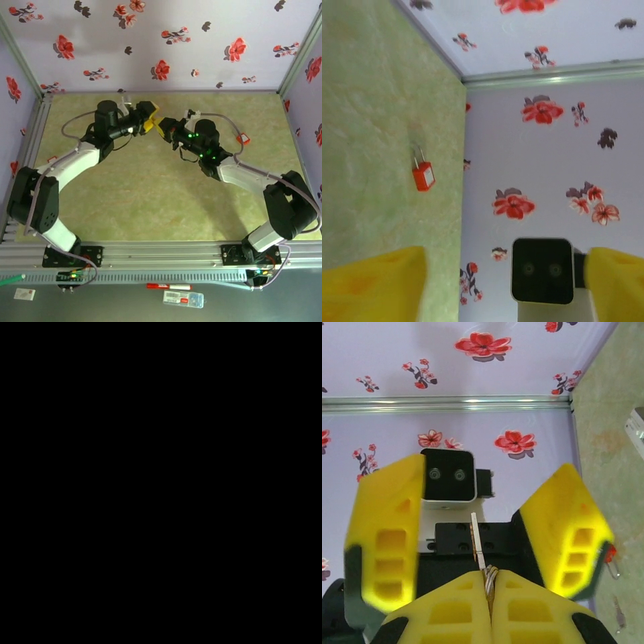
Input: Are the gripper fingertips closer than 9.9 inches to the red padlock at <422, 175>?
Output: no
